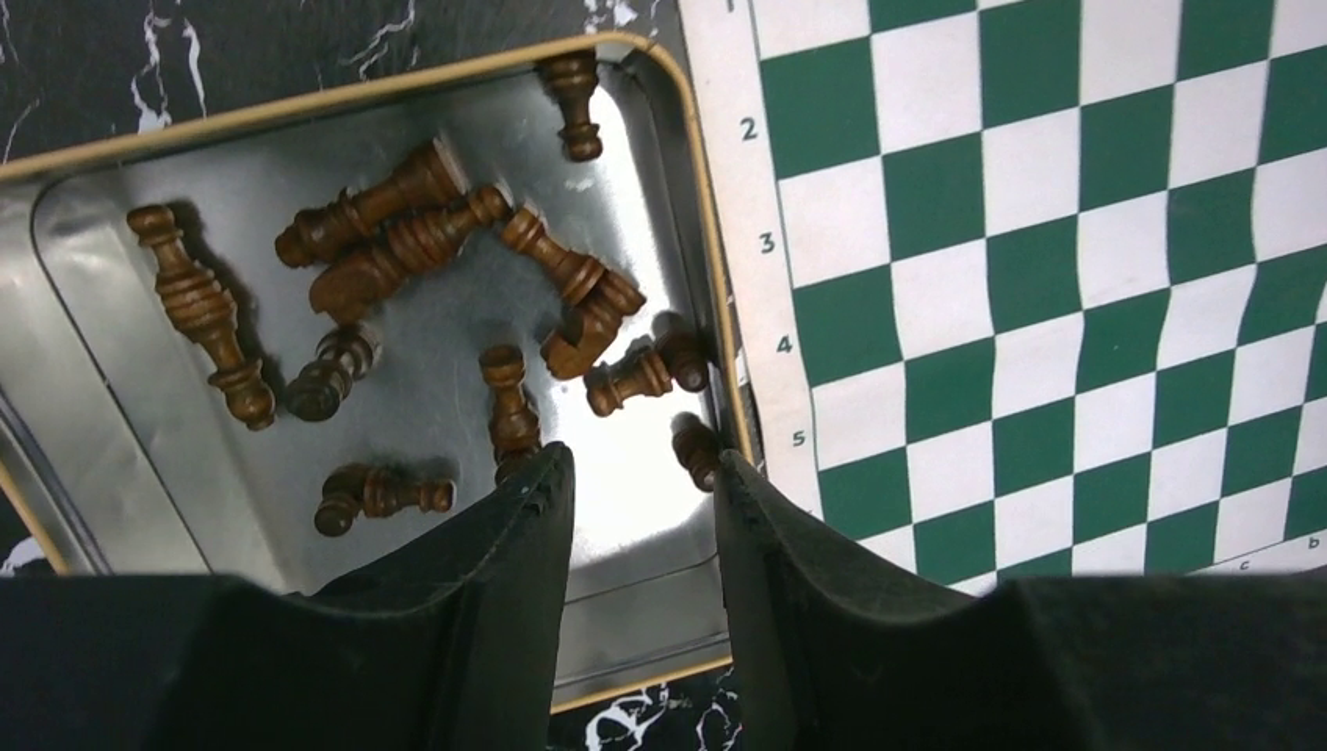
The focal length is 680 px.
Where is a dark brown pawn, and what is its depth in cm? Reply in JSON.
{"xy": [196, 298], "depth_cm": 18.6}
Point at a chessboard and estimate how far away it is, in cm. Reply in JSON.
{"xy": [1021, 176], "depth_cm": 23.5}
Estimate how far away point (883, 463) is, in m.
0.26
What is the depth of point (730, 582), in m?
0.12
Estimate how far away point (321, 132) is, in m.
0.19
